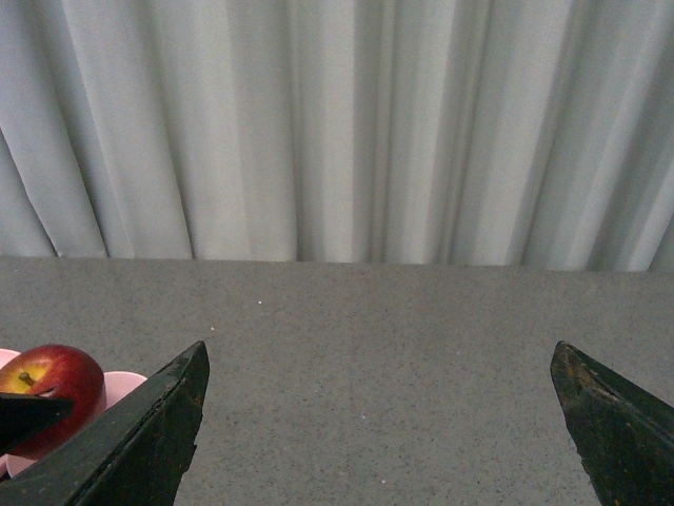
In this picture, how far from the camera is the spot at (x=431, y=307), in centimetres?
60.4 cm
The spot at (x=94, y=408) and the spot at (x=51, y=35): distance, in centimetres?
50.5 cm
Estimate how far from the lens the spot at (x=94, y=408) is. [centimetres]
30.0 cm
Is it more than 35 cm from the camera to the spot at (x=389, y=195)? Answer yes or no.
Yes
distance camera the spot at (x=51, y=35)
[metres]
0.540 m
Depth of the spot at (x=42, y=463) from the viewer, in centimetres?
6.4 cm
